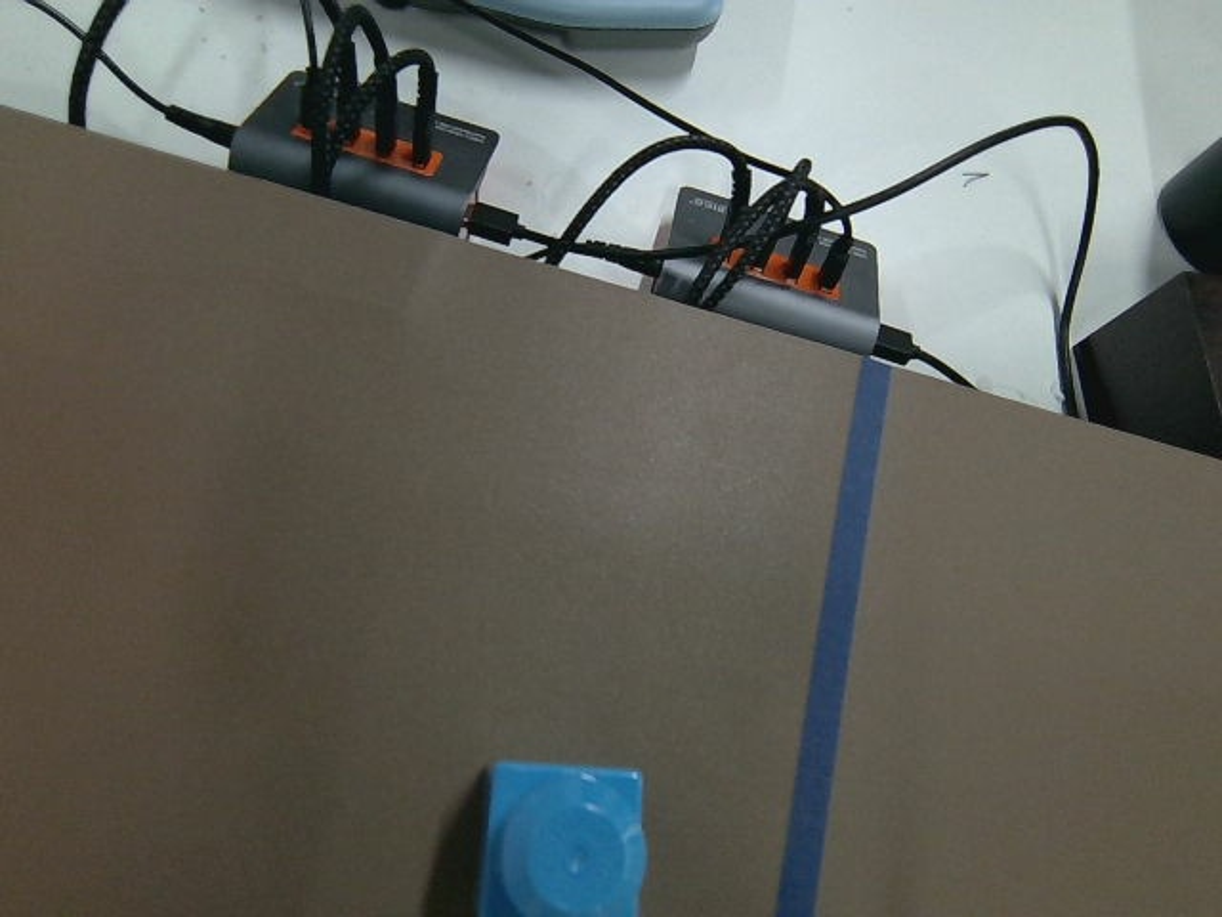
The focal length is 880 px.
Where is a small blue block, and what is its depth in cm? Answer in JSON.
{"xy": [566, 854], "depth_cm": 16.2}
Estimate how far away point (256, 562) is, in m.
0.22
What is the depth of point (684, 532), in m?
0.24
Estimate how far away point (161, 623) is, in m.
0.21
